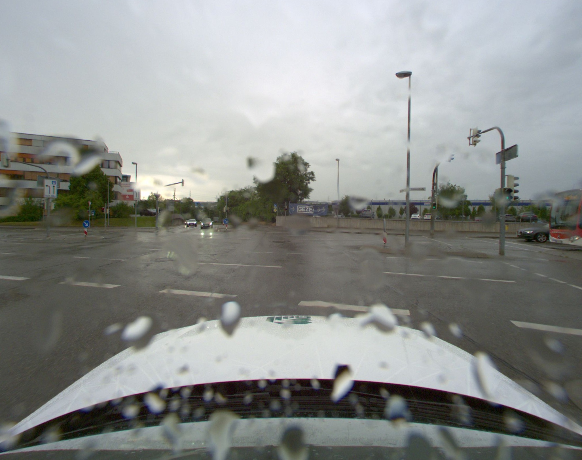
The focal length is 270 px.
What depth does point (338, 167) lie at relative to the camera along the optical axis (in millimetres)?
31974

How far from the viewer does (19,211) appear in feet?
161

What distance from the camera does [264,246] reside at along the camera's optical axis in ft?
45.9

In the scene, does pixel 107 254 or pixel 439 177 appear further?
pixel 439 177

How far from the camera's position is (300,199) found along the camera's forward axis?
4497cm

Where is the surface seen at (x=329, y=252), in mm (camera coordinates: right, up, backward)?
(1570, -904, -11504)

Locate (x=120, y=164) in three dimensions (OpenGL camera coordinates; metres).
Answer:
(-39.96, 15.22, -62.65)

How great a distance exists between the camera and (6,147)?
1861 inches

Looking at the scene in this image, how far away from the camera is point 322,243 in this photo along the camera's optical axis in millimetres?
15302

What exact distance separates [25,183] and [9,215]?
6.17 m

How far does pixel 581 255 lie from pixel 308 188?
3301 cm

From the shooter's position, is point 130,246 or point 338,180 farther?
point 338,180

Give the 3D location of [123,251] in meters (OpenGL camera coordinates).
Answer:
(-8.06, -1.00, -13.14)

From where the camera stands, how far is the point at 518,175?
1151 centimetres

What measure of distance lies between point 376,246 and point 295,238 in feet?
24.1

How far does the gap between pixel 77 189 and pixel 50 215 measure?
1227 cm

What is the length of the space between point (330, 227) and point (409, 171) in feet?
60.8

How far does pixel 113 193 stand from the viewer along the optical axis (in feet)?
183

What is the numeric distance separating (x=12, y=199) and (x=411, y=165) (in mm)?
66524

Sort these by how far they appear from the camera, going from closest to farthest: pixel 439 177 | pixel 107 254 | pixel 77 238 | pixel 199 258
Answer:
pixel 199 258, pixel 107 254, pixel 77 238, pixel 439 177

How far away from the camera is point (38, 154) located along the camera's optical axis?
49478 millimetres

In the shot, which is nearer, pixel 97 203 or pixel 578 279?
pixel 578 279

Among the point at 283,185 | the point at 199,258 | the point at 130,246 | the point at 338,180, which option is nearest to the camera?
the point at 199,258
